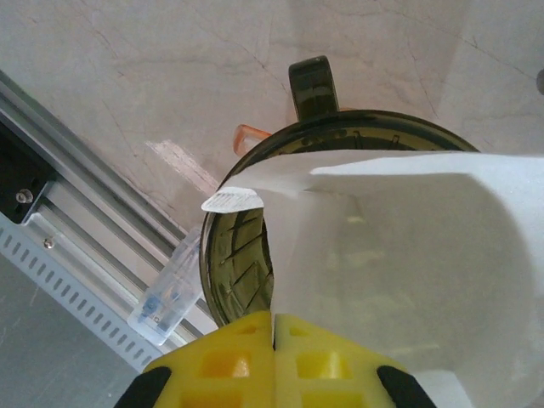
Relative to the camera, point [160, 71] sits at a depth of 0.268 m.
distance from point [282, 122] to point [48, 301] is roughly 0.307 m
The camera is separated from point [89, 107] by 0.286 m.
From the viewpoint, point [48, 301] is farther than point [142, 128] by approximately 0.066 m.
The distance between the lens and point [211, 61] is 0.259 m.
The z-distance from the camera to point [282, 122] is 0.262 m.
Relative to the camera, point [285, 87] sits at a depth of 0.255 m.
